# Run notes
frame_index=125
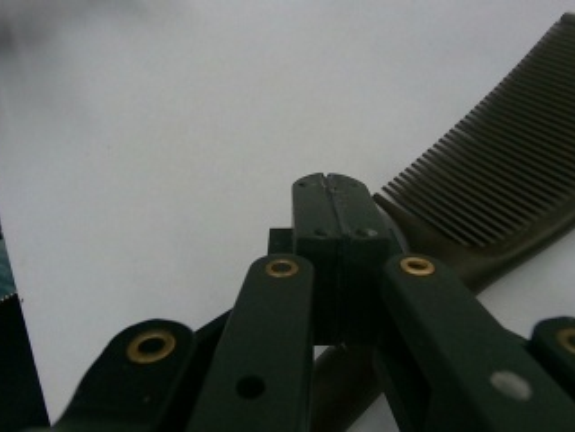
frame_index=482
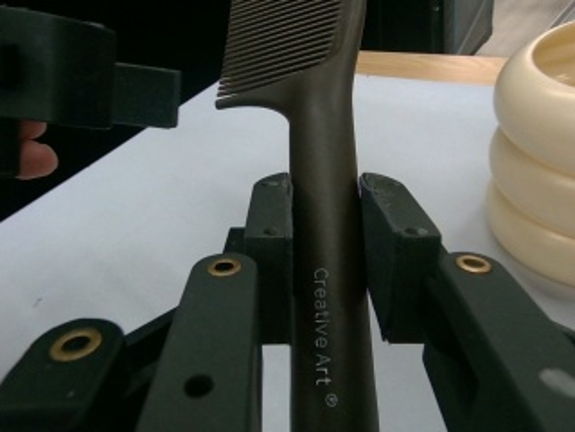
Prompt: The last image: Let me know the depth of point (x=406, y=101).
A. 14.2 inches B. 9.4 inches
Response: A.

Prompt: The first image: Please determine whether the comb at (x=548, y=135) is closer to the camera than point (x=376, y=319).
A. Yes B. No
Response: B.

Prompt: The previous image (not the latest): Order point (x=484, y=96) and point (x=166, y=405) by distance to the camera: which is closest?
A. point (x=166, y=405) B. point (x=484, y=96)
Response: A.

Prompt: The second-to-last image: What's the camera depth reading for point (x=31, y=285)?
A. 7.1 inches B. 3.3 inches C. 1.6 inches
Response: A.

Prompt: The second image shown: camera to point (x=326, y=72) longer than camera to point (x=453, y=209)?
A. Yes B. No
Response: B.

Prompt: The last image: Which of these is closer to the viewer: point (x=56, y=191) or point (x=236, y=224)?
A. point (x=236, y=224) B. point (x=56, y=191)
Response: A.

